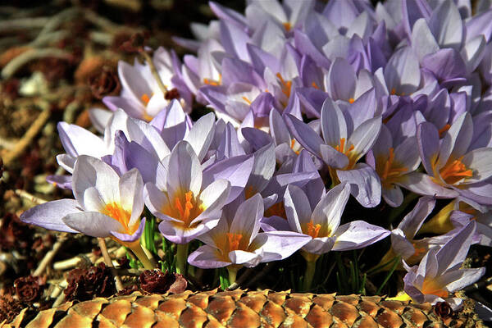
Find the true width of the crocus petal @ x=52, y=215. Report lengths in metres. 0.011 m
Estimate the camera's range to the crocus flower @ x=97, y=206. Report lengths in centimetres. 32.4 cm
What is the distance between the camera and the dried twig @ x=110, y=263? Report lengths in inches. 14.0 in
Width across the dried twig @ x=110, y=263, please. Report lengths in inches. 0.1 in
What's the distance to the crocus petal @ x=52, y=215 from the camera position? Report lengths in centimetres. 32.1 cm
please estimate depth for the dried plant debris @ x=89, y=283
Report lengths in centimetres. 33.1 cm
